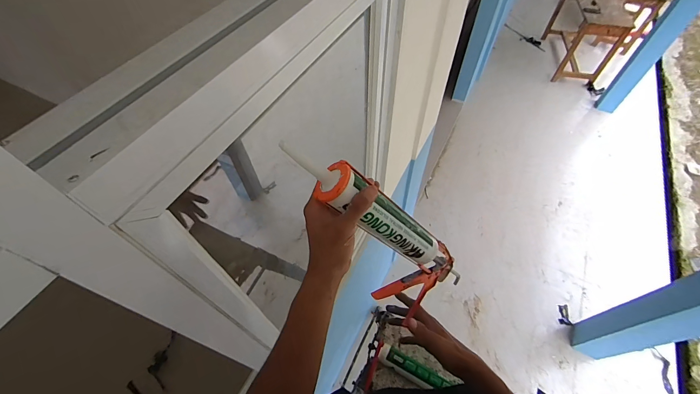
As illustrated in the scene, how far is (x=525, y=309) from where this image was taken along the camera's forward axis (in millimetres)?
2120

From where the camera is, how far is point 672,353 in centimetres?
190.0

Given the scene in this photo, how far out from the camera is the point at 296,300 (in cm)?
38.3

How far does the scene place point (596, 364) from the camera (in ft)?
6.21

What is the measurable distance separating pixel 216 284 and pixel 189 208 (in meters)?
0.39

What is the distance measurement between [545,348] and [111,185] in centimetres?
243.5

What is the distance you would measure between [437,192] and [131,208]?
97.32 inches

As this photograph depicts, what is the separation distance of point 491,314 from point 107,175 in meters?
2.33

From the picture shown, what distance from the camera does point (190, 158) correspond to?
319 millimetres

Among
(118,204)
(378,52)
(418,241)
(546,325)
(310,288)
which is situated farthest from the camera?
(546,325)

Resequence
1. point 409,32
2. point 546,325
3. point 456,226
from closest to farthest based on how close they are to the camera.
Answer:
point 409,32 < point 546,325 < point 456,226

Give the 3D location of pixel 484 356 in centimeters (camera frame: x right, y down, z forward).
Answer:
(84.0, 99.5, 194.5)

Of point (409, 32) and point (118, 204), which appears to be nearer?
point (118, 204)

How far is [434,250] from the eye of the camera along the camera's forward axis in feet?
1.57

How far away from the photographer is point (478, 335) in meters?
2.02

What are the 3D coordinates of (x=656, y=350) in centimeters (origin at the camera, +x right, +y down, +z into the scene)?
(189.0, 94.9, 192.1)

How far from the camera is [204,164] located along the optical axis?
0.34 metres

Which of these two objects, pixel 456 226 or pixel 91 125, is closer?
pixel 91 125

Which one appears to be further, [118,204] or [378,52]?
[378,52]

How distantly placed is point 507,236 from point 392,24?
2.16 m

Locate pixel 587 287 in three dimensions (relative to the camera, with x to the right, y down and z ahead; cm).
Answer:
(163.4, 61.9, 214.0)

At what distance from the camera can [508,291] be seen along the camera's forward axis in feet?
7.15

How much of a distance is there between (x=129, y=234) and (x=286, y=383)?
247 millimetres
